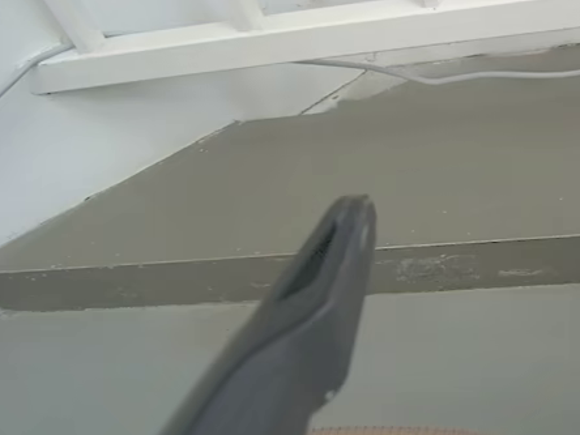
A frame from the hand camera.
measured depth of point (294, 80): 94.6 cm
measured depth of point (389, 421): 61.0 cm
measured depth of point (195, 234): 80.0 cm
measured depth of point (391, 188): 72.6 cm
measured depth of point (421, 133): 77.8 cm
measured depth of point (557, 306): 61.4 cm
